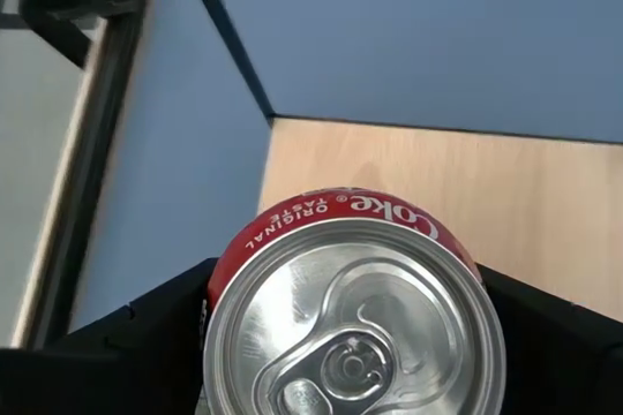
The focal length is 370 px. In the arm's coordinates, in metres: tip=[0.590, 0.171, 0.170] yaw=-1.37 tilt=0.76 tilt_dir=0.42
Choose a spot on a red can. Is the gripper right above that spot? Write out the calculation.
Red can: pixel (352, 316)
Where the gripper would land: (337, 275)
Error right in the picture ≈ 0.006 m
Error up in the picture ≈ -0.016 m
Picture right, in the arm's axes = (cos(yaw), sin(yaw)) = (cos(-1.37), sin(-1.37)) = (0.199, -0.980)
Picture up, in the arm's axes = (-sin(yaw), cos(yaw)) = (0.980, 0.199)
Move = error right × picture right + error up × picture up = 0.006 × (0.199, -0.980) + (-0.016) × (0.980, 0.199) = (-0.014, -0.009) m
Goal = tip + move = (0.590, 0.171) + (-0.014, -0.009) = (0.576, 0.162) m
Length of the move = √((-0.014)² + (-0.009)²) = 0.017 m
Lined up (within 0.02 m)? 0.017 < 0.02, so yes
